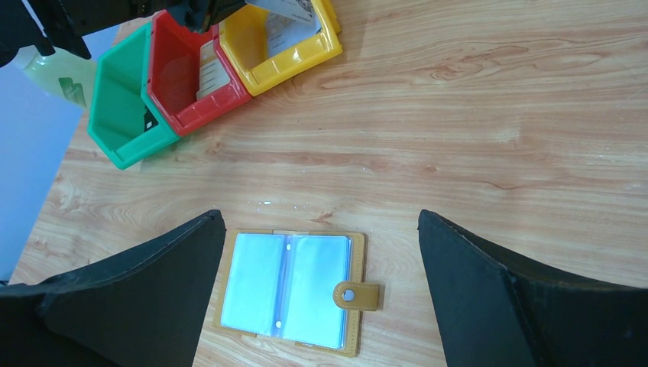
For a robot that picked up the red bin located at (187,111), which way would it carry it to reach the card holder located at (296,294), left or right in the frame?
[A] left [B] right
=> [B]
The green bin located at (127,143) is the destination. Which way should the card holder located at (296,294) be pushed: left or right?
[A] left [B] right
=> [A]
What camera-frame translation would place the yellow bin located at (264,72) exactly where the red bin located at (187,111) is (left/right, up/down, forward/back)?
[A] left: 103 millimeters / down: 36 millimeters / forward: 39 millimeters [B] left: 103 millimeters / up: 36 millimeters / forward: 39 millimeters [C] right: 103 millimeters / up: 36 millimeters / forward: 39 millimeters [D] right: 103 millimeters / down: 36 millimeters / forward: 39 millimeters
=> [A]
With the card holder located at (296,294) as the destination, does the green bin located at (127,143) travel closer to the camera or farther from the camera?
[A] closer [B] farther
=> [A]
